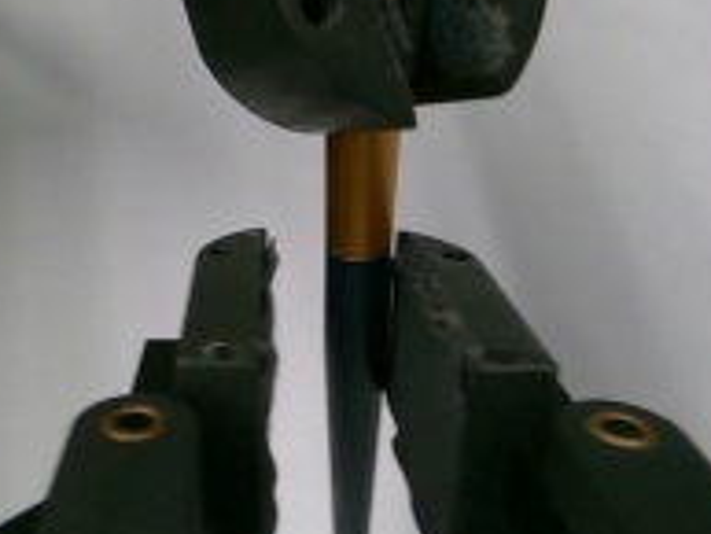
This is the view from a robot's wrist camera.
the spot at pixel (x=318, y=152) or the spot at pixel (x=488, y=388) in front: spot at pixel (x=488, y=388)
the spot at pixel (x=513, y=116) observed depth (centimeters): 29
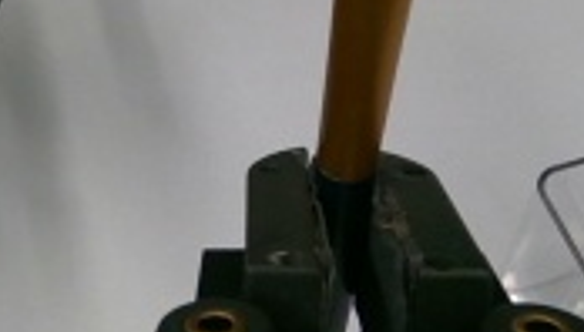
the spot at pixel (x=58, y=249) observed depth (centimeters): 32
